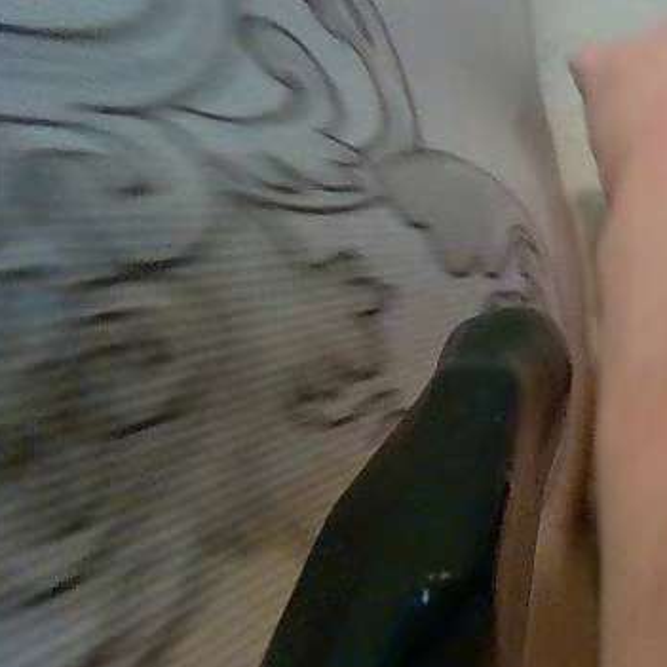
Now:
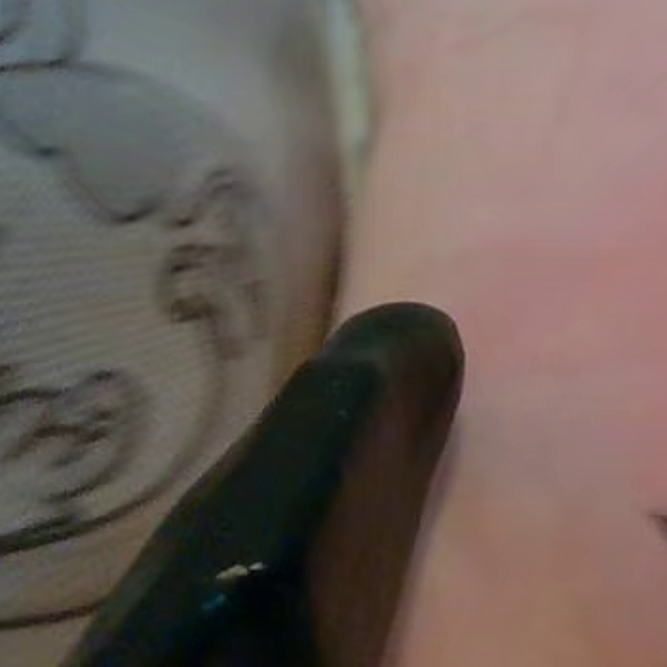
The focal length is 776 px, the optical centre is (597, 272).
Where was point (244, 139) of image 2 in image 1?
[521, 200]
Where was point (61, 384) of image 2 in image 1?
hidden
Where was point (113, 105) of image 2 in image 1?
[444, 182]
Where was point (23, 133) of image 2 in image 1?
[401, 210]
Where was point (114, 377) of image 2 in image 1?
hidden
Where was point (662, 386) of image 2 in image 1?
out of view
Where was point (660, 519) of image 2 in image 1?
out of view
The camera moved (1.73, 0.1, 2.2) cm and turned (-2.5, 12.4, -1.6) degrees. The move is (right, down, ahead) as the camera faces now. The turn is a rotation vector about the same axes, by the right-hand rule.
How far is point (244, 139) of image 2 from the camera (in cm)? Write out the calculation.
In image 1: (521, 200)
Lens distortion: small
With the camera's turn undone = (521, 200) rotated by (2.5, -12.4, 1.6) degrees = (347, 157)
Parallax in x = 347 − 244 = 103 px
Pixels from centre = 347 − 597 = -250 px
Depth = (focal length × move right − pixels from centre × move ahead) ÷ parallax = (776 × 1.73 − (-250) × 2.2) ÷ 103 = (1342.48 − (-550)) ÷ 103 = 1892.48 ÷ 103 = 18.4 cm
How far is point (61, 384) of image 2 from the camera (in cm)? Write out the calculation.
In image 1: hidden, so can't triangulate
Depth by eye ≈ 10.6 cm
